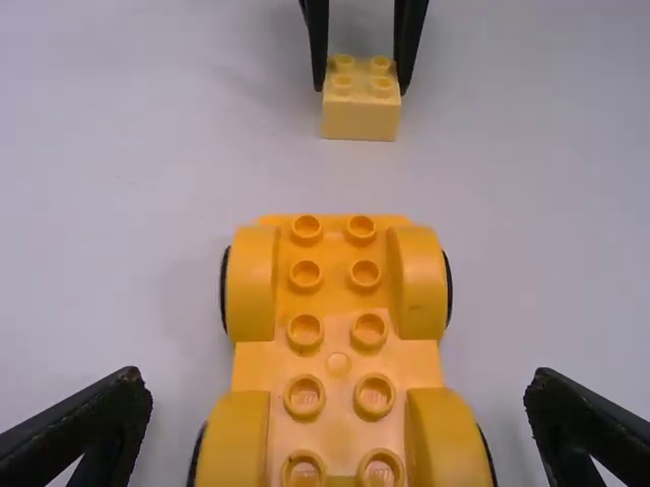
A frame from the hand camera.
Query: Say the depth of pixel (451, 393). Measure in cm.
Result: 9.1 cm
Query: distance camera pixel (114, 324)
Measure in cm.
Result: 12.4 cm
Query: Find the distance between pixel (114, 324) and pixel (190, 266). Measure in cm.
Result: 2.9 cm
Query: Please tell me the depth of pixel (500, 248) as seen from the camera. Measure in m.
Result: 0.148 m
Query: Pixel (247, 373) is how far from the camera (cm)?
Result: 9.6 cm
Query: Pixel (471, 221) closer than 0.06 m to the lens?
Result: no
